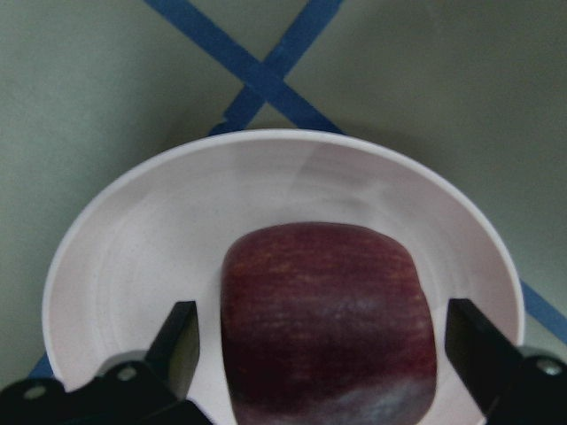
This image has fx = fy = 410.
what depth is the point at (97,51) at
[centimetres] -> Maybe 15.3 cm.
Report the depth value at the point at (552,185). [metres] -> Approximately 0.172 m.
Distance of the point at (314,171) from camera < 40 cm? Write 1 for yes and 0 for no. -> 1
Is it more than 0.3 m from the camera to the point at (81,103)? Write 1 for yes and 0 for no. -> 0
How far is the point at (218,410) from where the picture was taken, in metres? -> Close to 0.221 m.
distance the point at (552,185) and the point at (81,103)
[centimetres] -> That's roughly 19.3 cm.
